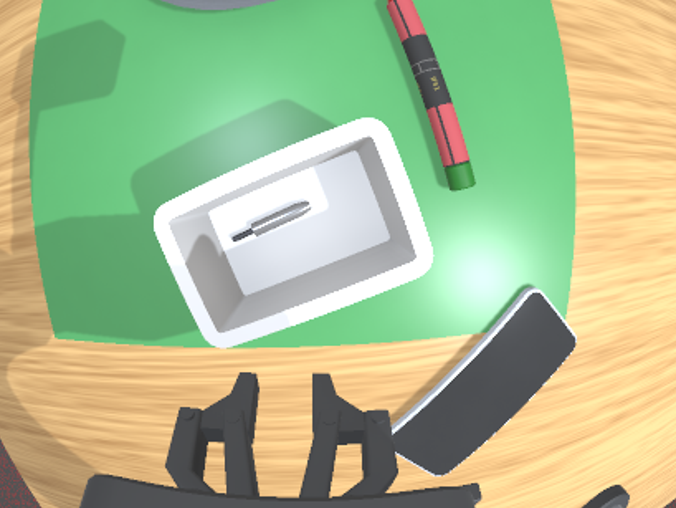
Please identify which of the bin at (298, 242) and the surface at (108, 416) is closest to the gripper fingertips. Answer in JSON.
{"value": "bin"}
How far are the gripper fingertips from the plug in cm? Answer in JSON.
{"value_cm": 9.8}
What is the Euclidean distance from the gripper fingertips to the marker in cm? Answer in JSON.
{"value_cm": 16.6}
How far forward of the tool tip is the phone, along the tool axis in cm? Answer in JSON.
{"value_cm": 5.1}
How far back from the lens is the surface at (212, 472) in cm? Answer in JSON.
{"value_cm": 24.5}
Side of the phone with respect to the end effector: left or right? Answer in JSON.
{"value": "right"}
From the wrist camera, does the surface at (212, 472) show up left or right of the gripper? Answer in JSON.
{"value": "left"}
